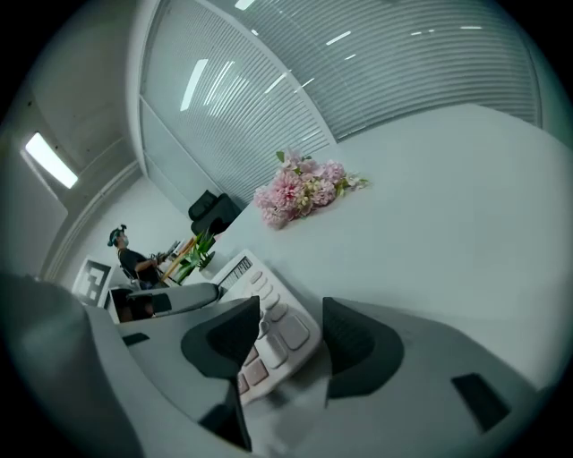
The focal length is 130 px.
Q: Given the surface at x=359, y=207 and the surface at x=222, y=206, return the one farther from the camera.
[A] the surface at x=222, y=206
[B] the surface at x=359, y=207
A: A
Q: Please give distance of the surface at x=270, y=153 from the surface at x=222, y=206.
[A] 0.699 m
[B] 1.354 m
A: A
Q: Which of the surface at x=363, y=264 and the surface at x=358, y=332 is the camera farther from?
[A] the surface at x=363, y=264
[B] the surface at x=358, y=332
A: A
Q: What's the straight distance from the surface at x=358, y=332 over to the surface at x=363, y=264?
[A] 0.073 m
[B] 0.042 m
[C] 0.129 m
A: A
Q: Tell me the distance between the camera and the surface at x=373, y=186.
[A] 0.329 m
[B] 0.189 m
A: B
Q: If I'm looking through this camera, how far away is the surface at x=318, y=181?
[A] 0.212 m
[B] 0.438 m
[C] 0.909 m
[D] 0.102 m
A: A
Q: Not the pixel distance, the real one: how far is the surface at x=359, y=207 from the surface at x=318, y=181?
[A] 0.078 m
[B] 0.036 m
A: A
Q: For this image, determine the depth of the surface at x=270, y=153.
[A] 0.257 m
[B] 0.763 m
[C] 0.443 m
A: B
